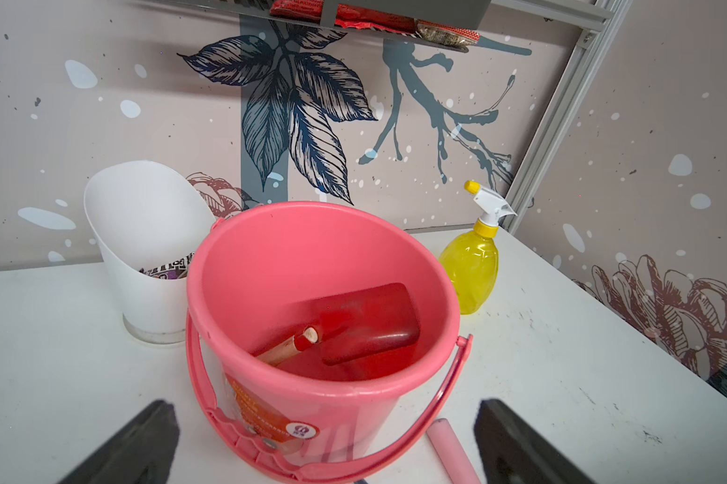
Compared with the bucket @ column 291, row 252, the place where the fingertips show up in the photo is lower.
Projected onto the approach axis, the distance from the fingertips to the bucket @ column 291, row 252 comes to 23.4 cm.
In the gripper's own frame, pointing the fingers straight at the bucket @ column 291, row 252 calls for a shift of 3.9 cm left and 8.4 cm down.
